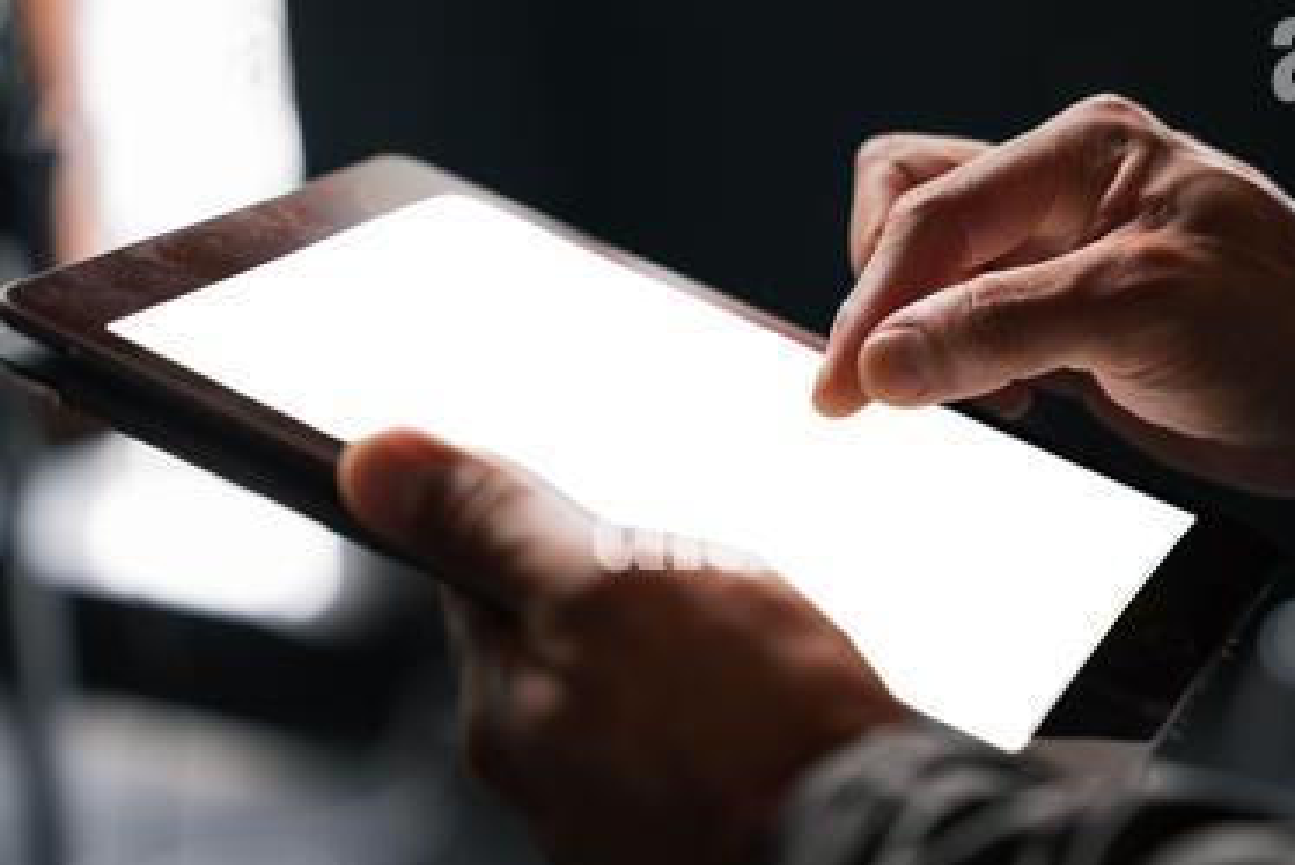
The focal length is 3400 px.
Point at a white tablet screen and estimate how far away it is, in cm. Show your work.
Location: (696, 446)
Edges: (123, 321), (1123, 602)
Size in pixels = sqrt((1123 - 123)^2 + (602 - 321)^2) = 1039 px
True size: about 19.0 cm
Distance from the camera = focal length * true size / size in pixels = 3400 * 19.0 / 1039 = 62.2 cm
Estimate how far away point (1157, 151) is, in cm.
71.5
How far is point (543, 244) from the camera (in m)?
0.679
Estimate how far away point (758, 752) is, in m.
0.491
